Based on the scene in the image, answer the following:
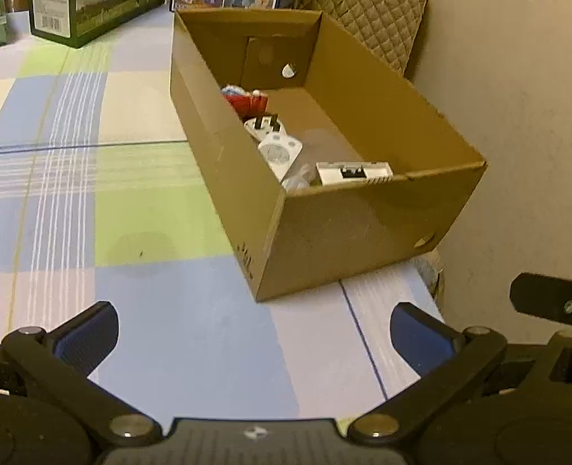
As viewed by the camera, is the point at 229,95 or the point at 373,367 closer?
the point at 373,367

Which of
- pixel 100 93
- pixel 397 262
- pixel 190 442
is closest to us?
pixel 190 442

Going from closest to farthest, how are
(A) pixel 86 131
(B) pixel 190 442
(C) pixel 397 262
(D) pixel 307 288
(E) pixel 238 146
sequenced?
(B) pixel 190 442
(E) pixel 238 146
(D) pixel 307 288
(C) pixel 397 262
(A) pixel 86 131

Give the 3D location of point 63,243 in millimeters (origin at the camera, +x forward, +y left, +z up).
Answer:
(351, 206, -12)

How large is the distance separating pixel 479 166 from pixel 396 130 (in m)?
0.136

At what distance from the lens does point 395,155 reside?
470mm

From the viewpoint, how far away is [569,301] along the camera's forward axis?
157 mm

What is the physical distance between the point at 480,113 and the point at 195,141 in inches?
27.81

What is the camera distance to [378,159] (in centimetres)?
50.0

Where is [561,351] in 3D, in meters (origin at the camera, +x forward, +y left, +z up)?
(0.077, -0.062, -0.028)

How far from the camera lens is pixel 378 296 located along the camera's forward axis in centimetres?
39.2

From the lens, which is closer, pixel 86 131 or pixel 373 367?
pixel 373 367

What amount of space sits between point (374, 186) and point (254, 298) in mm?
142

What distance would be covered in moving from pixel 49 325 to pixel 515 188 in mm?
867

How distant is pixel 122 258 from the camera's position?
35.8 centimetres

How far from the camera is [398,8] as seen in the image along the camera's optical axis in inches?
33.08

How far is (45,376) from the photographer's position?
6.9 cm

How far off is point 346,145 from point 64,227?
14.21 inches

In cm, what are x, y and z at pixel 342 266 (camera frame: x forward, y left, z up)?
(37.0, -5.1, -3.0)

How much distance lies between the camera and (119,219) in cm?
38.6

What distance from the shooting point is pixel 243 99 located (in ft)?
1.624

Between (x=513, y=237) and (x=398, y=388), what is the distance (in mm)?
645

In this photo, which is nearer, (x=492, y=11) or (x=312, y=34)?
(x=312, y=34)
